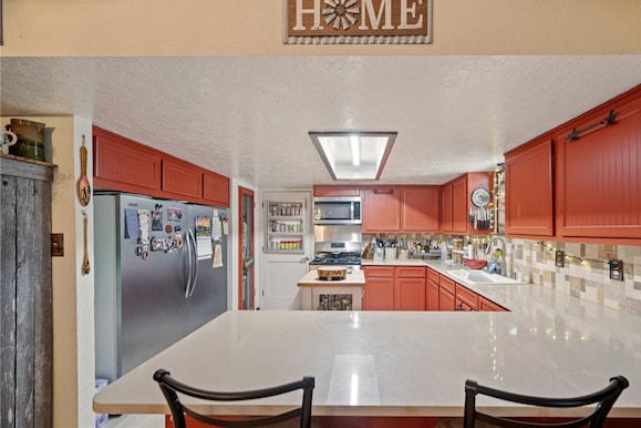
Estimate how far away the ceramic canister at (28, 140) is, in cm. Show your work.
Edges: (25, 119), (25, 158)
Real size ≈ 19.6 cm
Size in pixels = 158 - 119 = 39 px
Focal length ≈ 310 px
Distance from the camera = focal length * real size / size in pixels = 310 * 19.6 / 39 = 155.8 cm
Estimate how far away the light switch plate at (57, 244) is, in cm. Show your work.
Edges: (57, 233), (57, 257)
Real size ≈ 12.6 cm
Size in pixels = 257 - 233 = 24 px
Distance from the camera = focal length * real size / size in pixels = 310 * 12.6 / 24 = 162.8 cm
